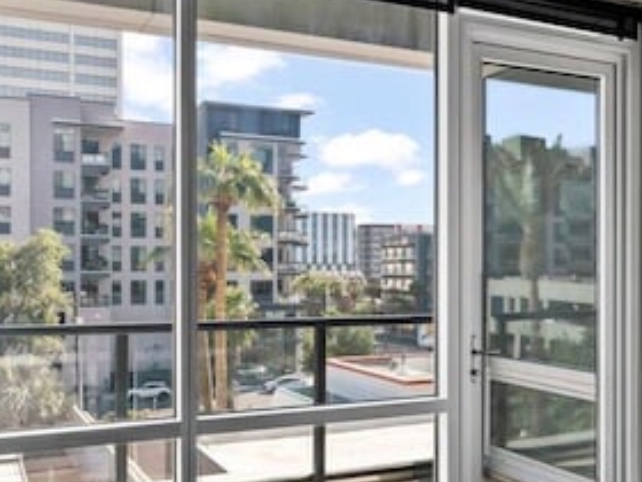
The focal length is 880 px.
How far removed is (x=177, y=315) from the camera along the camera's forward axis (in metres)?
3.45

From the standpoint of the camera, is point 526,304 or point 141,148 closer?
point 141,148

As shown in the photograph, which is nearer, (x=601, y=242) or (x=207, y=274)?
(x=207, y=274)

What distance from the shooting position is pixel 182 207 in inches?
136

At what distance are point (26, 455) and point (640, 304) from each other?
2878mm

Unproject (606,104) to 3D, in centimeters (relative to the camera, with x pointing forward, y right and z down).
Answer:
(432, 143, -68)

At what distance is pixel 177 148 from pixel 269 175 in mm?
399

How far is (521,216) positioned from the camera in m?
4.14

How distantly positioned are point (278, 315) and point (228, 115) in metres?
0.83

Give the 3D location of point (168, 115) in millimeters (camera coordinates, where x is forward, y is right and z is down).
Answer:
(3492, -570, -473)

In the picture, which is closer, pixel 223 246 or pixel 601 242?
pixel 223 246

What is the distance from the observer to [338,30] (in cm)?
379

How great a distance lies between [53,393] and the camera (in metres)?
3.31

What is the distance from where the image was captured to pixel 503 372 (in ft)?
13.4

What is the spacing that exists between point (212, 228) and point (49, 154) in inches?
25.4

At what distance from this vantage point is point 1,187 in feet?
10.7

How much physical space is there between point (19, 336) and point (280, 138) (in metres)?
1.25

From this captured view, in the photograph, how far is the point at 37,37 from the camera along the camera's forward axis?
3.34m

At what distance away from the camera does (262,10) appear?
367 cm

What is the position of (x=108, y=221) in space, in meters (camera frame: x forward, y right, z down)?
(3.40, -0.77, -0.07)

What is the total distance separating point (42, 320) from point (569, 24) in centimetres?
268
